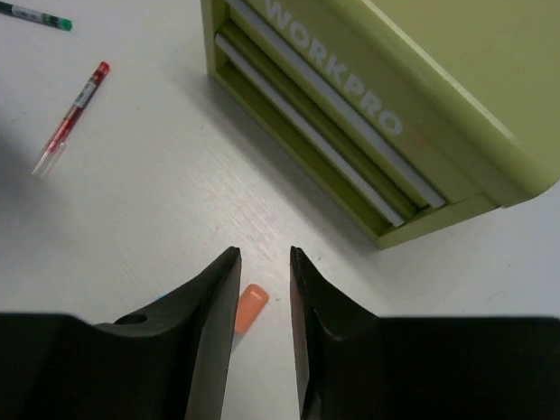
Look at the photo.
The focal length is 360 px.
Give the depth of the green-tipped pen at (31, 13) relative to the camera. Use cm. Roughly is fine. It's about 39 cm away.
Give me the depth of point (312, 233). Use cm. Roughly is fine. Point (312, 233) sits about 37 cm away.
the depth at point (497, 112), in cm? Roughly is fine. It's 18 cm away.
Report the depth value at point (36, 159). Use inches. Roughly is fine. 14 in.
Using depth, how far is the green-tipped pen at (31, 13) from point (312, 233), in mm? 387 mm or so.
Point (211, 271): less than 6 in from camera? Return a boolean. True
